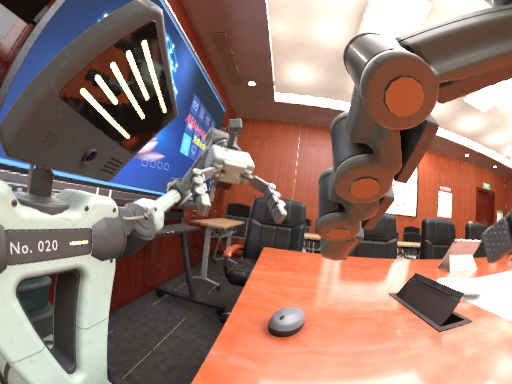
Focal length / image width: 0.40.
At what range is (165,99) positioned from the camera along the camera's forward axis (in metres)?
0.259

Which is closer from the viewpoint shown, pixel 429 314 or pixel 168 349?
pixel 429 314

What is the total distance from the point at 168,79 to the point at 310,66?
2.966 metres

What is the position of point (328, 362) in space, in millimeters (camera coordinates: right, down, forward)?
(107, 251, 215)

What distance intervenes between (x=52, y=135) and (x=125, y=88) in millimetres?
91

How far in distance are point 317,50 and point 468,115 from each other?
3.140 metres

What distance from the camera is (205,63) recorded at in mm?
2140

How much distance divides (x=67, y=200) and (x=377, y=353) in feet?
1.805

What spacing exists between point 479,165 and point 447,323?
6.287 m

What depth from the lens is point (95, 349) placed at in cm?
19.8

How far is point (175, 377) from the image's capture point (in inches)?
28.06

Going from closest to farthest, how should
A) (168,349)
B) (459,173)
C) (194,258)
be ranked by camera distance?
1. (168,349)
2. (194,258)
3. (459,173)

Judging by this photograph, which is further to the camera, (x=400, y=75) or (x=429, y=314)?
(x=429, y=314)

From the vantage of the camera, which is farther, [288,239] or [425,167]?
[425,167]

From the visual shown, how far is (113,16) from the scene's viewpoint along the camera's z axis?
9.3 cm

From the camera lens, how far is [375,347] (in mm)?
237

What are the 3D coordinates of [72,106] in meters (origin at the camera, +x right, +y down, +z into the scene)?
(-0.162, -0.076, 0.118)

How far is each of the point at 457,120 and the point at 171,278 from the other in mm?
5444

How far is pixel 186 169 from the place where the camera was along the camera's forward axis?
4.882 feet

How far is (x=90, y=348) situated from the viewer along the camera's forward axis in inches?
7.40

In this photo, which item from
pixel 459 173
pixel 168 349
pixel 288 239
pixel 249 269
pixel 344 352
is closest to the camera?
pixel 344 352

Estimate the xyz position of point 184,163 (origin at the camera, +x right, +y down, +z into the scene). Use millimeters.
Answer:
(-528, -210, 1442)

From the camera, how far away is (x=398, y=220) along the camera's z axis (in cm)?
342.7
